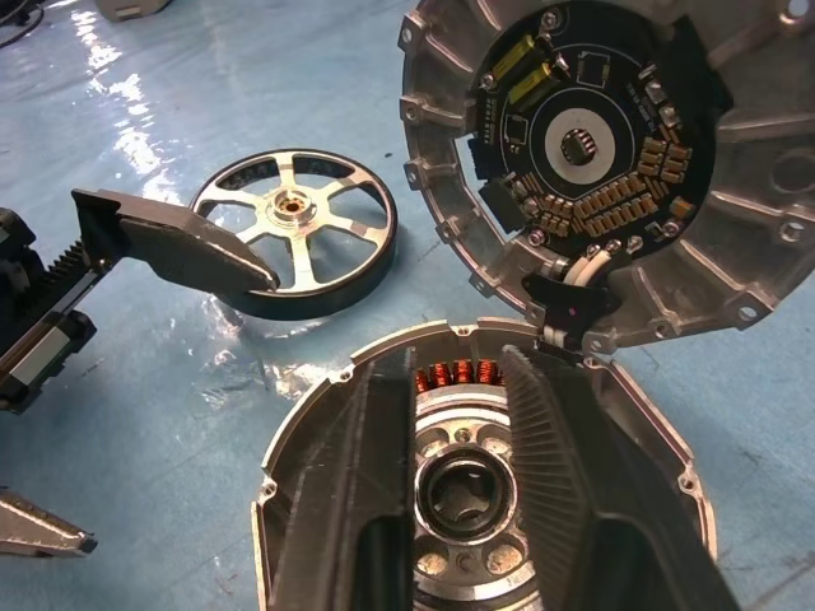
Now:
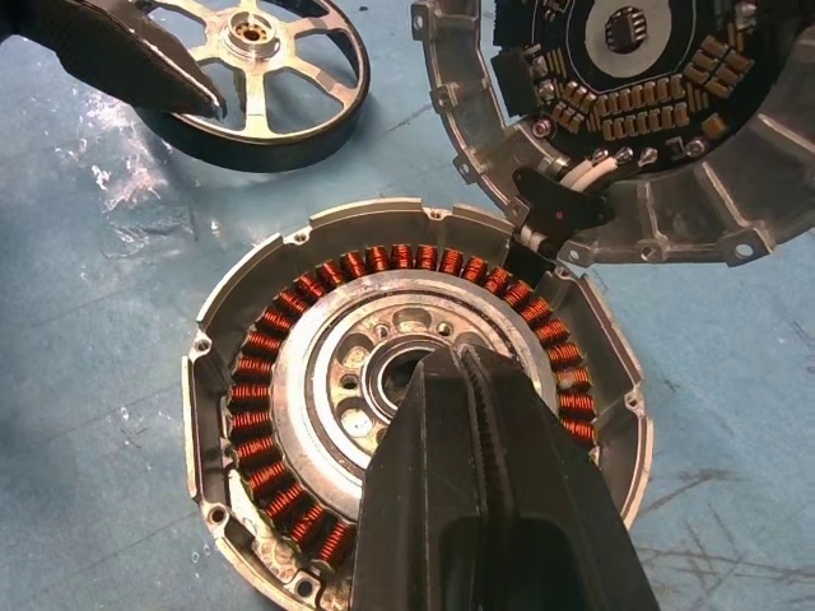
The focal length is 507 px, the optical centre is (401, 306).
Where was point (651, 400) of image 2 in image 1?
[731, 477]
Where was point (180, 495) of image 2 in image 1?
out of view
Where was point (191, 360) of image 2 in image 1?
[260, 505]
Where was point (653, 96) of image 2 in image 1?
[619, 193]
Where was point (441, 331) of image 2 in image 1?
[483, 441]
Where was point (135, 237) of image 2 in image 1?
[217, 396]
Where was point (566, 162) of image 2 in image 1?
[565, 262]
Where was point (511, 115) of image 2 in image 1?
[508, 232]
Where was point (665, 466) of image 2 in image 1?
[764, 552]
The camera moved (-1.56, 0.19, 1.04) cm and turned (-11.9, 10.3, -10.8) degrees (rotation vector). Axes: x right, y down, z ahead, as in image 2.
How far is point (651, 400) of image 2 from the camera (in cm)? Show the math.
Same point in image 1: (731, 477)
Lens distortion: small
With the camera's turn undone = (731, 477) rotated by (11.9, -10.3, 10.8) degrees = (578, 399)
Shift in x = 578 - 651 = -73 px
Pixels from centre = 578 - 401 = 177 px
Depth = (focal length * move right - pixels from centre * move ahead) / shift = (507 * (-1.56) - 177 * 1.04) / (-73) = (-790.92 - 184.08) / (-73) = -975 / (-73) = 13.4 cm
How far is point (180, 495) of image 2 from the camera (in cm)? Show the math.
Same point in image 1: out of view, so can't triangulate
Estimated depth ≈ 11.8 cm
